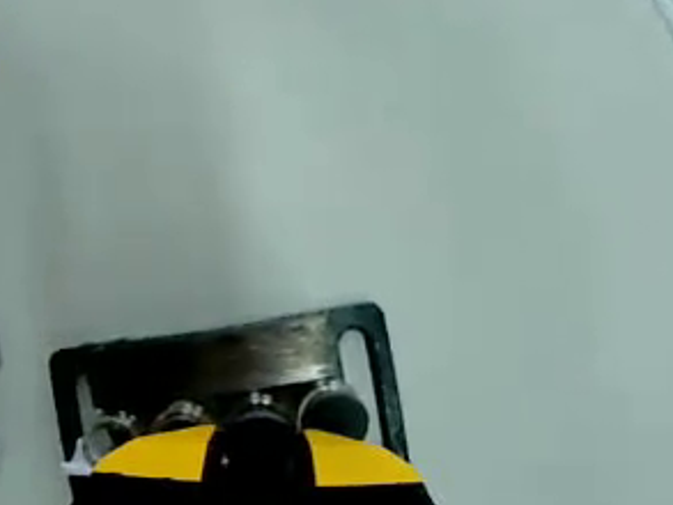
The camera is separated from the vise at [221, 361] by 14.7 cm.
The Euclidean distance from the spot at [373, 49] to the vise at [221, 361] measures 16.6 cm.
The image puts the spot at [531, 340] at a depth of 21.5 cm.
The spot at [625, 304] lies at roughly 22.9 cm from the camera.
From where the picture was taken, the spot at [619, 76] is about 25.8 cm away.
